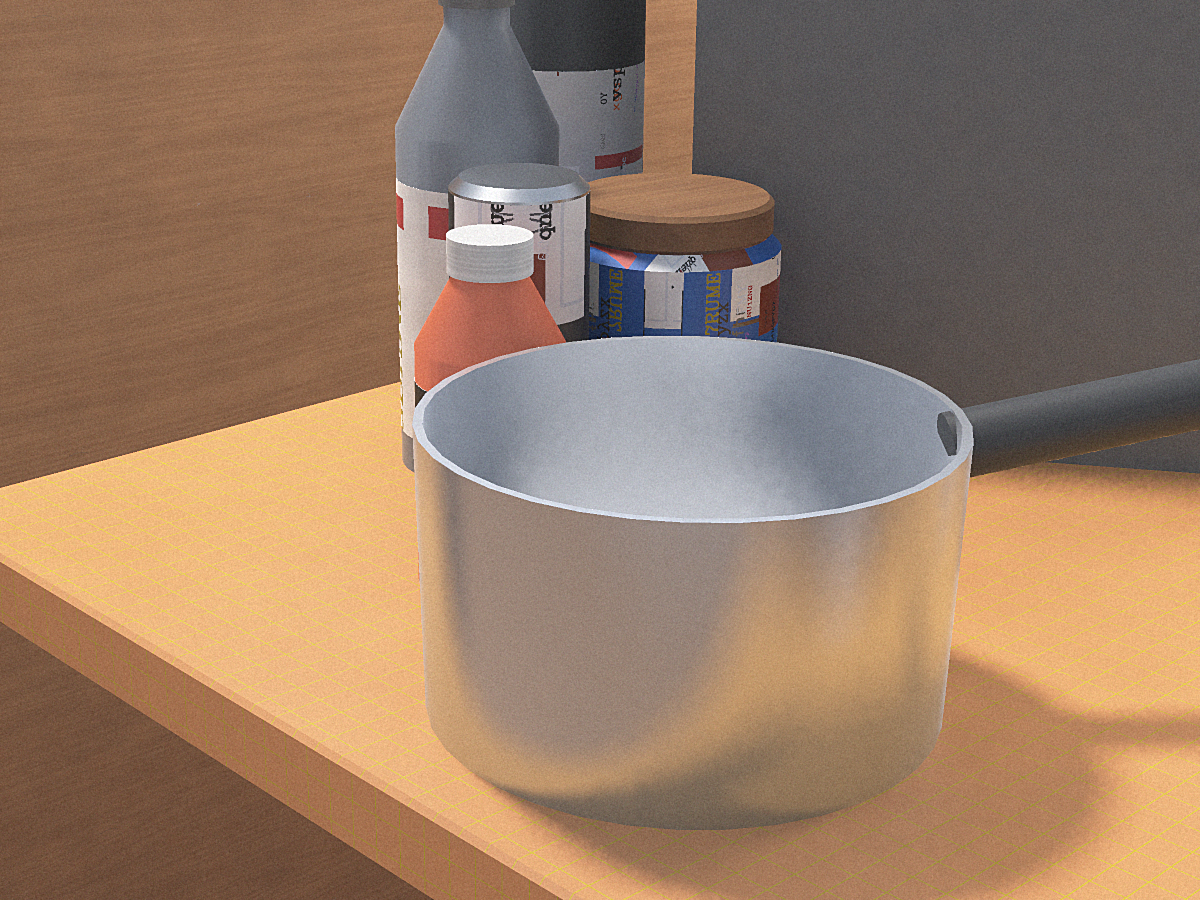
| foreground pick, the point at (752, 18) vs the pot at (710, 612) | the pot at (710, 612) |
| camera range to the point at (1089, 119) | 31.6 inches |
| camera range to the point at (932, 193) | 32.4 inches |
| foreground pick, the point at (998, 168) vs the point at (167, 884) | the point at (998, 168) |
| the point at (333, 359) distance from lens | 51.0 inches |
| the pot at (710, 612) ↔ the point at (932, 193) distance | 13.1 inches |
